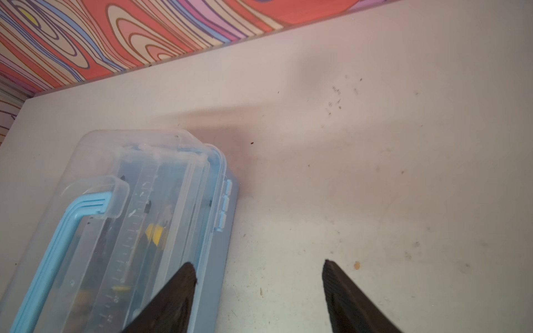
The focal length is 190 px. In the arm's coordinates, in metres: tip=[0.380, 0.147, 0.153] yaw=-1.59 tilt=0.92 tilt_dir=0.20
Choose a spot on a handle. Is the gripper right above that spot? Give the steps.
Handle: pixel (91, 204)
Where the gripper would land: (286, 262)
Error right in the picture ≈ -0.153 m
Error up in the picture ≈ 0.046 m
Picture right, in the arm's axes = (cos(yaw), sin(yaw)) = (cos(-1.59), sin(-1.59)) = (-0.019, -1.000)
Picture up, in the arm's axes = (-sin(yaw), cos(yaw)) = (1.000, -0.019)
Move = error right × picture right + error up × picture up = -0.153 × (-0.019, -1.000) + 0.046 × (1.000, -0.019) = (0.049, 0.152) m
New position = tip + move = (0.380, 0.147) + (0.049, 0.152) = (0.429, 0.299) m
Distance to move = √(0.049² + 0.152²) = 0.160 m
Lined up (within 0.02 m)? 0.160 ≥ 0.02, so no
